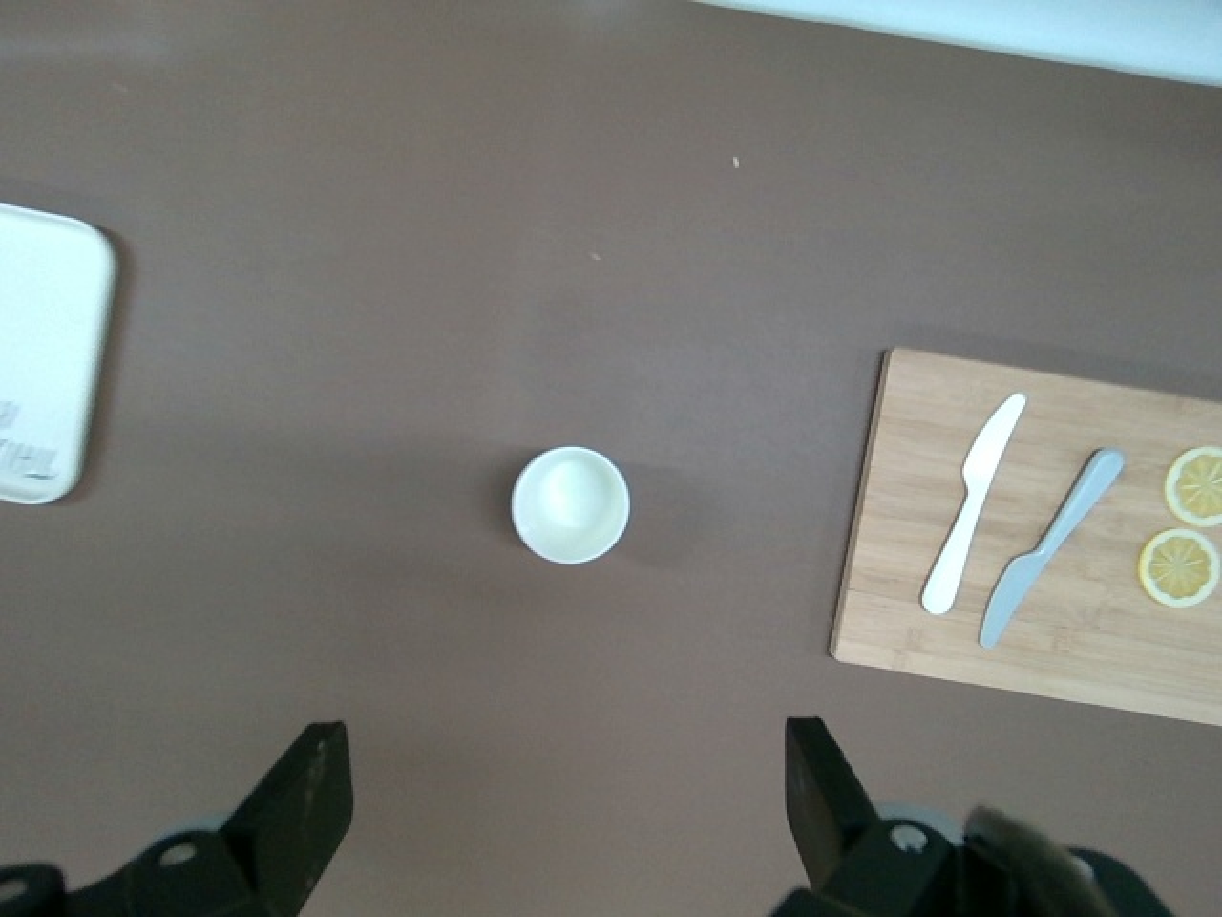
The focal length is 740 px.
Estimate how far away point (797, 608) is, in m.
0.562
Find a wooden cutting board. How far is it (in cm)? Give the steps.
Pixel: (1089, 639)
Endpoints: (1025, 691), (1079, 378)
Size in pixels = sqrt((1079 - 1025)^2 + (691 - 378)^2) = 318 px
Real size: about 23.7 cm
Depth = focal length * real size / size in pixels = 740 * 23.7 / 318 = 55.2 cm
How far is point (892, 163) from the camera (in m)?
0.548
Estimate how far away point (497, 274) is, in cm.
55.7
